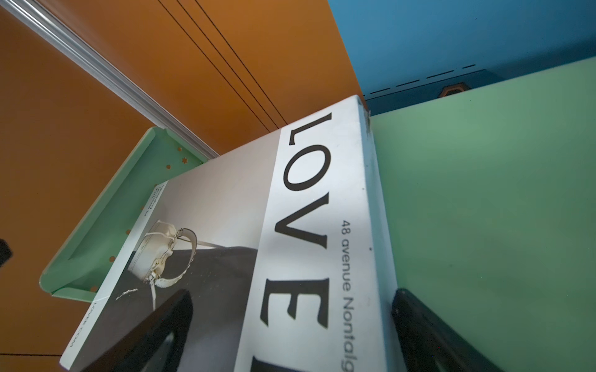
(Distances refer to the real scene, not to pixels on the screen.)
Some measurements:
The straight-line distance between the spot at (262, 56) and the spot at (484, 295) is 44 cm.
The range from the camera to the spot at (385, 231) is 12 cm.
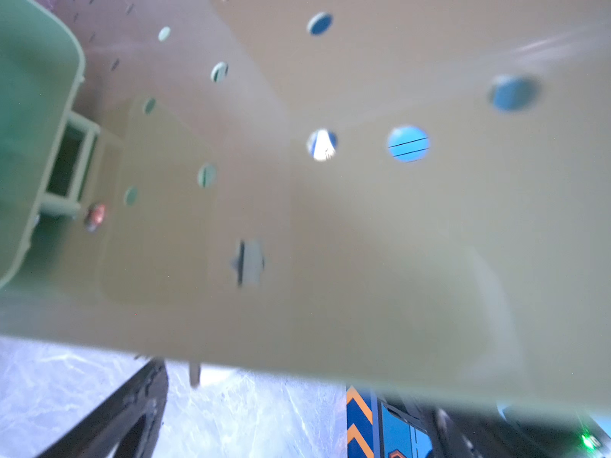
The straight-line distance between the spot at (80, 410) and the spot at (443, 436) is 21 cm.
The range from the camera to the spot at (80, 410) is 16 cm.
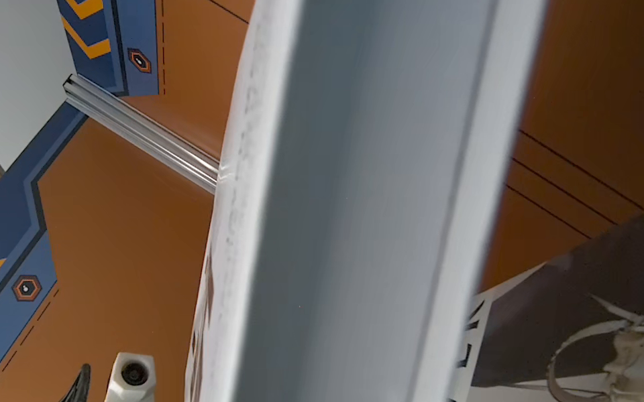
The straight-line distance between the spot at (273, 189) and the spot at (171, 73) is 71 cm.
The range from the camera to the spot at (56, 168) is 77 cm.
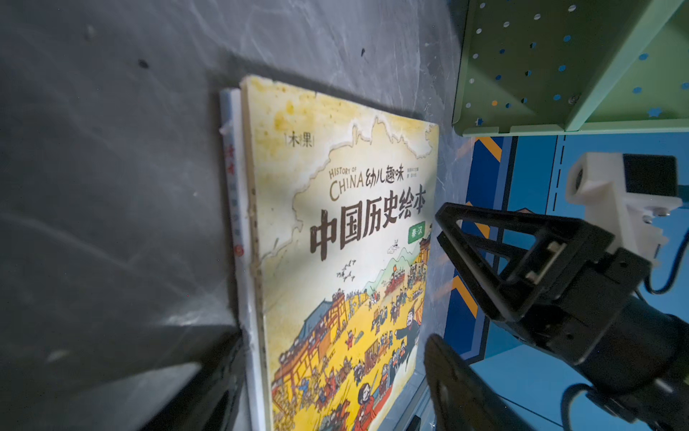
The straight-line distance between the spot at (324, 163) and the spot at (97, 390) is 10 cm.
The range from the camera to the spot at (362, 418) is 19 cm.
